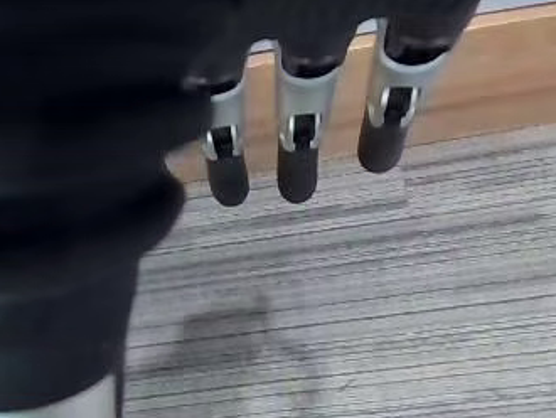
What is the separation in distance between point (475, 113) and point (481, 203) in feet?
0.336

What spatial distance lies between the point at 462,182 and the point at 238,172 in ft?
1.762

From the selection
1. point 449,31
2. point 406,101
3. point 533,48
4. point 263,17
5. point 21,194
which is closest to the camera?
point 21,194

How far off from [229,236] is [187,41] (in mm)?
610

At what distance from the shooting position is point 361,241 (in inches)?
26.25

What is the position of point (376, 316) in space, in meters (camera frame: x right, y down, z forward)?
(0.116, 0.127, 0.634)

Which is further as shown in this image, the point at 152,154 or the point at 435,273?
the point at 435,273

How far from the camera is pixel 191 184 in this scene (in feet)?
2.282

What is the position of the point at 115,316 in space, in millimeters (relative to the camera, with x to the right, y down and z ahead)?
(-22, 14, 68)

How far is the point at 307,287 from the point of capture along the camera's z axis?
0.648 m

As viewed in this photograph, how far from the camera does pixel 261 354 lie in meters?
0.619

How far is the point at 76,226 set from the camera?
0.058 meters

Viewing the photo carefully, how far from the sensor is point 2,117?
5.2cm

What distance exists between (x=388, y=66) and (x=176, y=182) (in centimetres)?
7.4

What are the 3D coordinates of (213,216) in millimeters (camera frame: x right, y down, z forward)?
(-83, 10, 681)

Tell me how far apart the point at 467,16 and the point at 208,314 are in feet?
1.857

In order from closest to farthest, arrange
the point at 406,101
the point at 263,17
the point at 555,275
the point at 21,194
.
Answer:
the point at 21,194 → the point at 263,17 → the point at 406,101 → the point at 555,275

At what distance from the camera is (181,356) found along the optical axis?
0.619 m

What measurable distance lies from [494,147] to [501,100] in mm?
79

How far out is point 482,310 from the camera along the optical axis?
0.634 meters

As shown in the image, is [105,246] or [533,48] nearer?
[105,246]

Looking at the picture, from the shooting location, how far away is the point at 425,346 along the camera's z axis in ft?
2.037

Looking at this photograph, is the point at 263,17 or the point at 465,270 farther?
the point at 465,270
